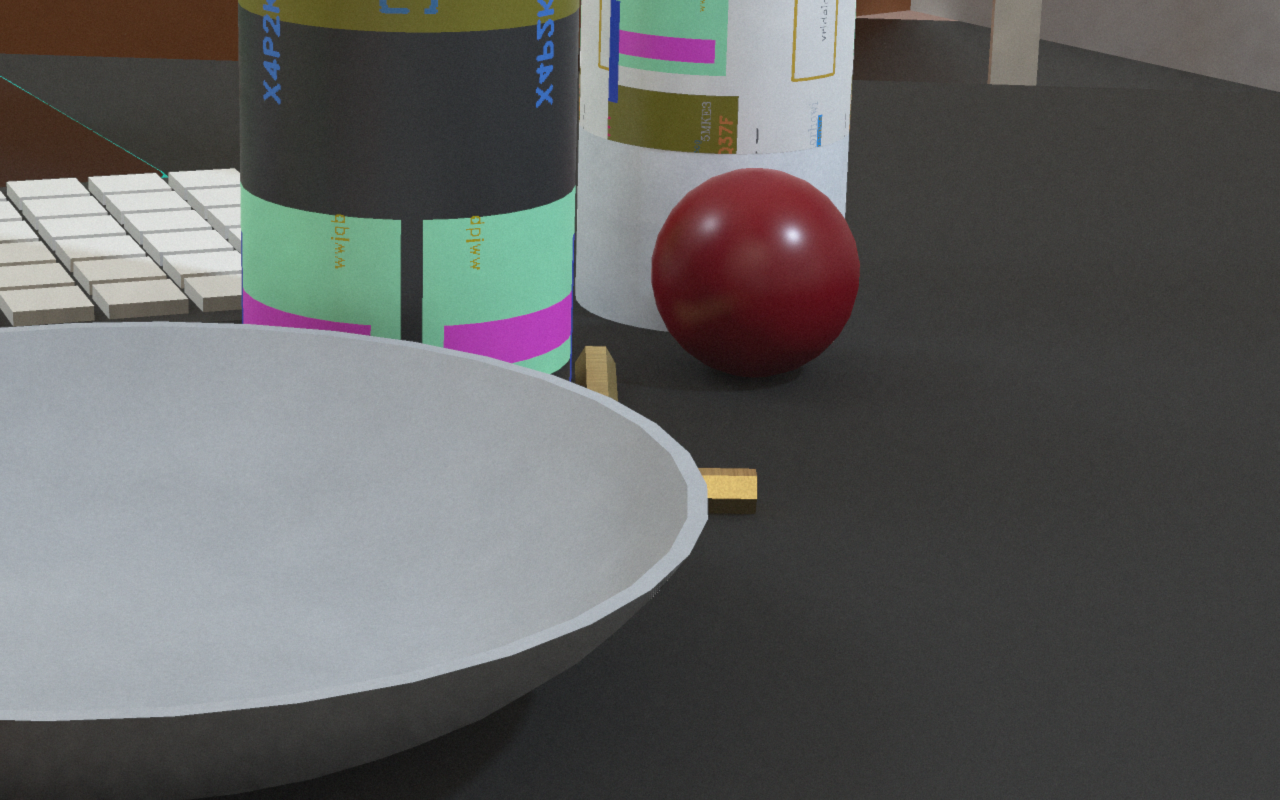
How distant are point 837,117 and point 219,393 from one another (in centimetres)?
18.2

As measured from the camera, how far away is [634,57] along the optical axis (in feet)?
2.07

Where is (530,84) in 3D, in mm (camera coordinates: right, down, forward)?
(-19, -56, 527)

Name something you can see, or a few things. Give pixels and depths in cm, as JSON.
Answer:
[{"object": "ball", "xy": [755, 272], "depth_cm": 59.0}]

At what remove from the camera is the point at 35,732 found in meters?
0.36

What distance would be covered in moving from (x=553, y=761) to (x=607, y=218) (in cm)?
23.8

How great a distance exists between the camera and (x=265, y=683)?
1.451ft

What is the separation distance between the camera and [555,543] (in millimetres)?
471

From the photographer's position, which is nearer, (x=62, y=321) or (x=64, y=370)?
(x=64, y=370)

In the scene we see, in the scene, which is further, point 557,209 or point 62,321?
point 62,321

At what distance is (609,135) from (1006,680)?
0.708ft

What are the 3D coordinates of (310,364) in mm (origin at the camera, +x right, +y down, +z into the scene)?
(-57, -6, 519)

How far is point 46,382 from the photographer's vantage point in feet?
1.69

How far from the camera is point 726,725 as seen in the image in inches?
17.42

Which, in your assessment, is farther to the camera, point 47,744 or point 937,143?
point 937,143

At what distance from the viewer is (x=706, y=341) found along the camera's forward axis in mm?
599

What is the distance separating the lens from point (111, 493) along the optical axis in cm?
50.5

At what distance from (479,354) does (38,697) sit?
127mm
